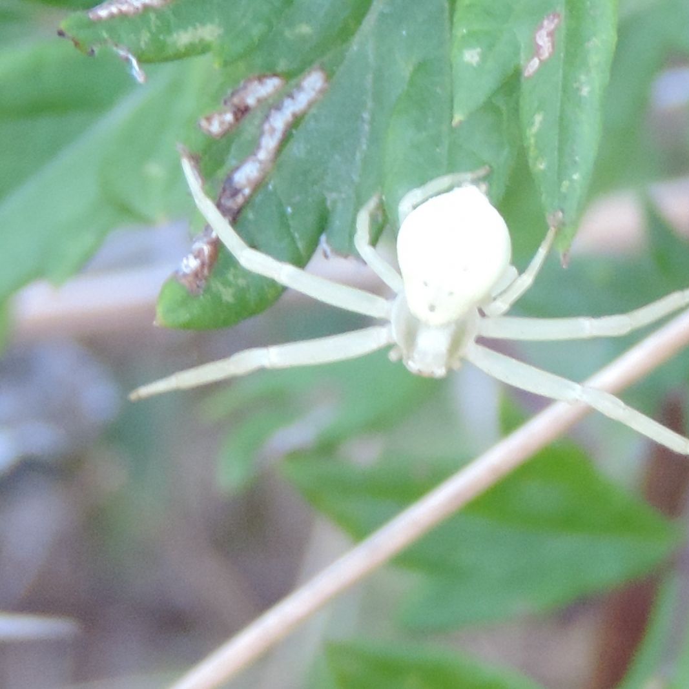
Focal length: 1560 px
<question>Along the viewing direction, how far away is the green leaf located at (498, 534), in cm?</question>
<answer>Roughly 6.7 centimetres.</answer>
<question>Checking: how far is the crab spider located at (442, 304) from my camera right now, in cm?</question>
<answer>Roughly 5.6 centimetres from the viewpoint.</answer>
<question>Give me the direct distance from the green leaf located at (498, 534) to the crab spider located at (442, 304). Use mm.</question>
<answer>It's about 15 millimetres.</answer>
